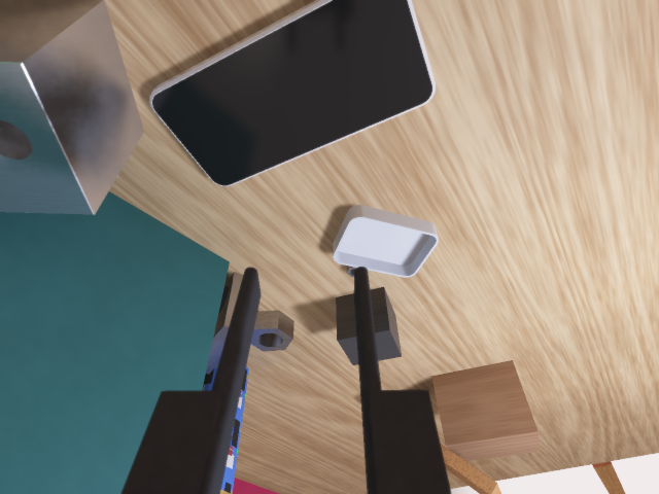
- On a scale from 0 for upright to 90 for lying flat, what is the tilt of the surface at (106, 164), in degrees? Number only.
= 0
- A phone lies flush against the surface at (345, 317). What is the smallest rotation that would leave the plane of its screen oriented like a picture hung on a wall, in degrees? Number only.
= 0
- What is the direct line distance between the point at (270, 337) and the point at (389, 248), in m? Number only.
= 0.16
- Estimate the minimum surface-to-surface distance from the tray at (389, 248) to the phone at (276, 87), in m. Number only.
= 0.06
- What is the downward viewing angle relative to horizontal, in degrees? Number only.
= 45
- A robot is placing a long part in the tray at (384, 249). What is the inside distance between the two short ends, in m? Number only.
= 0.07
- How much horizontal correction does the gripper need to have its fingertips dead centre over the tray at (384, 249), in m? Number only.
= 0.12
